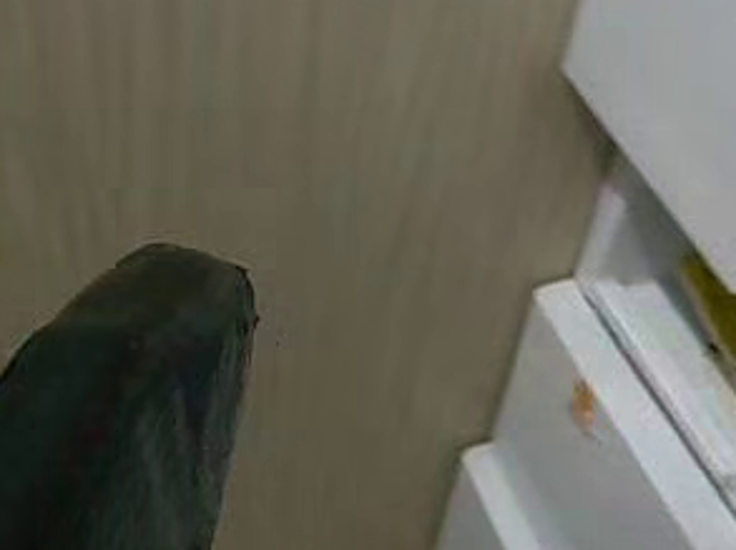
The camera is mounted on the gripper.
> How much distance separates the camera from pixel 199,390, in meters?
The camera is 0.085 m from pixel 199,390.
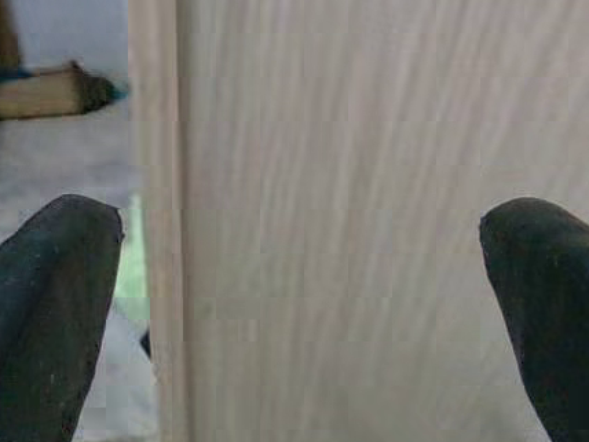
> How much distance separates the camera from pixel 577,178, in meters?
The camera is 0.258 m from pixel 577,178.
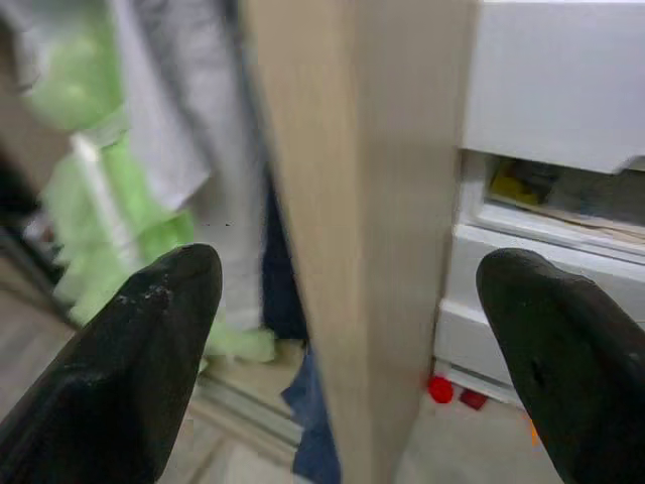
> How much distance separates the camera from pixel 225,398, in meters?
The camera is 0.800 m from pixel 225,398.
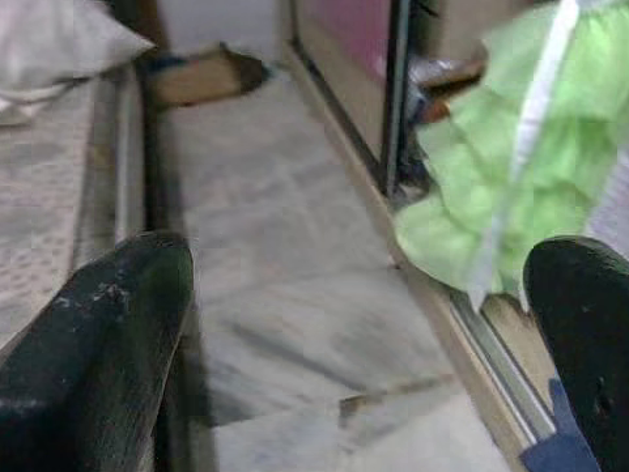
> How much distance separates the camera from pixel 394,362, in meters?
The camera is 0.907 m from pixel 394,362.
